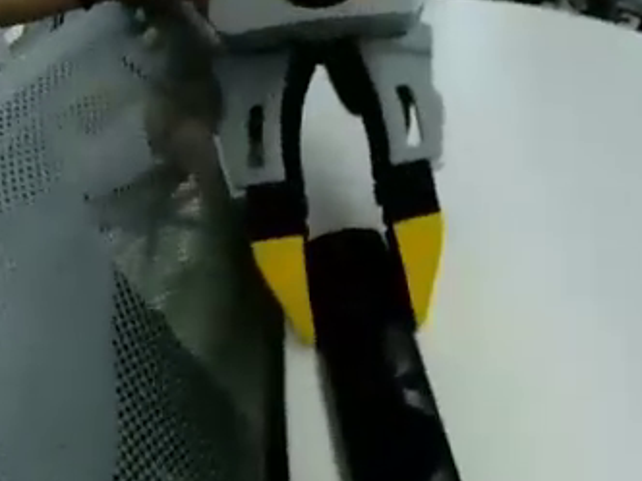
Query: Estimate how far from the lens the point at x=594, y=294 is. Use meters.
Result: 0.169 meters
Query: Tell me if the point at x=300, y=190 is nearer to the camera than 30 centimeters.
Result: Yes
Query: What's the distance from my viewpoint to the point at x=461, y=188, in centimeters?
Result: 23.2 centimeters
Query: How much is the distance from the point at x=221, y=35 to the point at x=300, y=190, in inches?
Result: 2.9 inches
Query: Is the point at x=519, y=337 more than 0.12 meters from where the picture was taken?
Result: Yes
